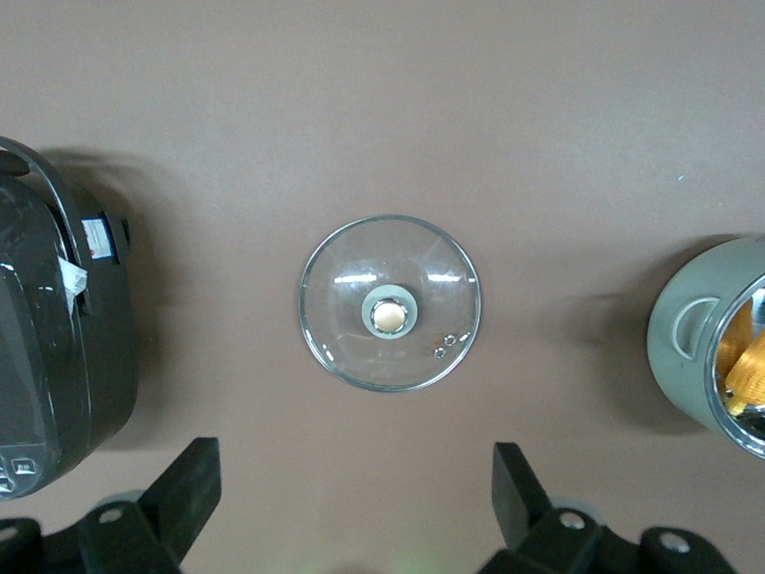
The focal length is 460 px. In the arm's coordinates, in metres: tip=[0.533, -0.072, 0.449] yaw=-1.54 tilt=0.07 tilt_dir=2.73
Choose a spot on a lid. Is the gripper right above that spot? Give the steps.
Lid: pixel (389, 287)
Going straight down, the gripper lands at: (387, 292)
Gap right in the image ≈ 0.002 m
Gap up in the image ≈ 0.006 m
Image right, in the arm's axes = (cos(yaw), sin(yaw)) = (cos(-1.54), sin(-1.54)) = (0.031, -1.000)
Image up, in the arm's axes = (-sin(yaw), cos(yaw)) = (1.000, 0.031)
Move = gap right × image right + gap up × image up = 0.002 × (0.031, -1.000) + 0.006 × (1.000, 0.031) = (0.006, -0.002) m
Goal = tip + move = (0.533, -0.072) + (0.006, -0.002) = (0.539, -0.074) m
Distance to move = √(0.006² + (-0.002)²) = 0.006 m
Lined up (within 0.02 m)? 0.006 < 0.02, so yes
